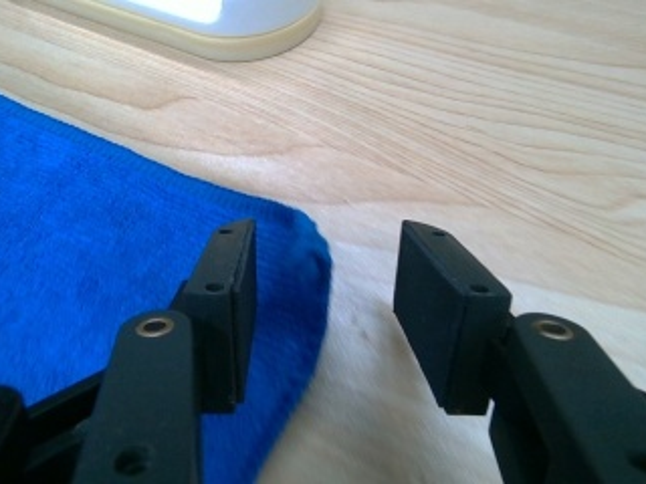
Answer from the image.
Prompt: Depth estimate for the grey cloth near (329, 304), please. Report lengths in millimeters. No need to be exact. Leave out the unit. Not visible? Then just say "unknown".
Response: unknown

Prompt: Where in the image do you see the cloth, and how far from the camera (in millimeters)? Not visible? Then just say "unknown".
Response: (17, 202), 134 mm

